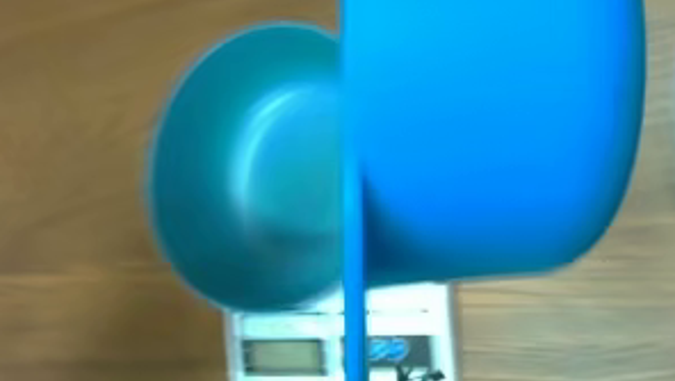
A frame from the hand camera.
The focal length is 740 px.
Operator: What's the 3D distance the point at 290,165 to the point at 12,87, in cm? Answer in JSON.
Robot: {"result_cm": 31.7}
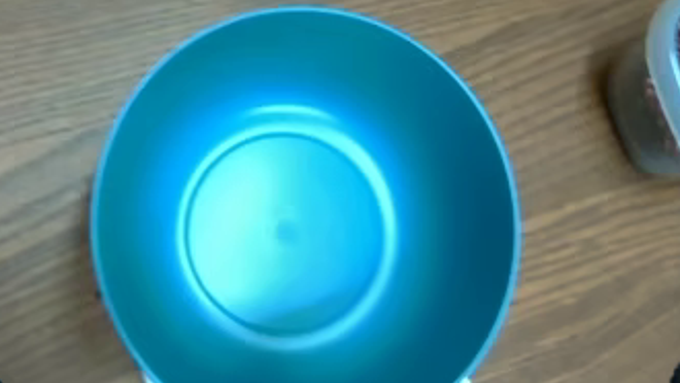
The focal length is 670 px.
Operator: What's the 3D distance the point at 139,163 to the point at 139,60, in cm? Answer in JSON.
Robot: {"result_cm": 10.1}
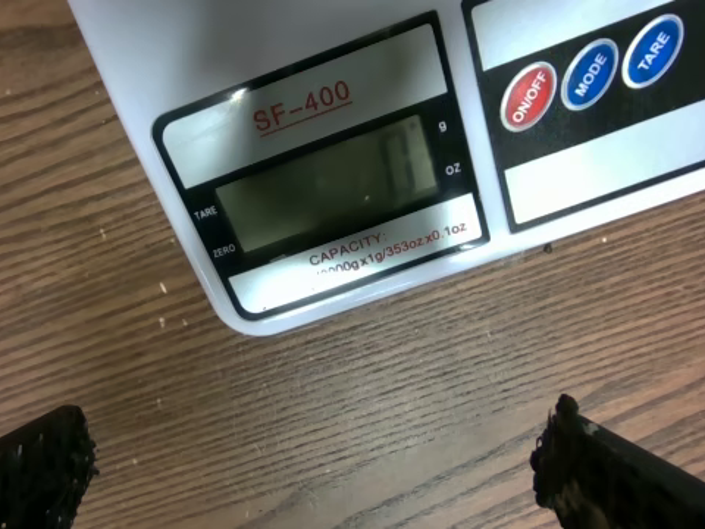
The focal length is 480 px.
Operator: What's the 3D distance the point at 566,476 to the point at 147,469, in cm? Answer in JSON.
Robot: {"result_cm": 12.7}
